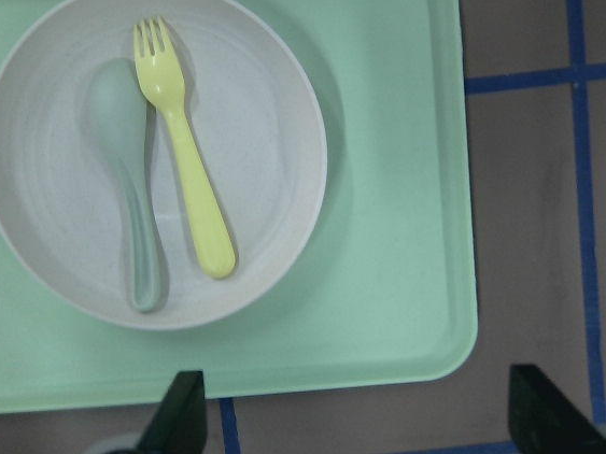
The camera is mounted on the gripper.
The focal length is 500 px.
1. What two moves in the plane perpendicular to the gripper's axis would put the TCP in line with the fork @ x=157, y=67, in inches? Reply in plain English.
The alignment correction needed for the fork @ x=157, y=67 in the tool frame is 4.0 in left and 4.6 in up.
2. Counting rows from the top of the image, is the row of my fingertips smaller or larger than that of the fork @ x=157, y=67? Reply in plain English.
The row number is larger for the fingertips.
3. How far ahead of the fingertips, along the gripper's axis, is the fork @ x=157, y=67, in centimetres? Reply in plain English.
Moving straight along its axis, the tool tip reaches the level of the fork @ x=157, y=67 after 13.0 cm.
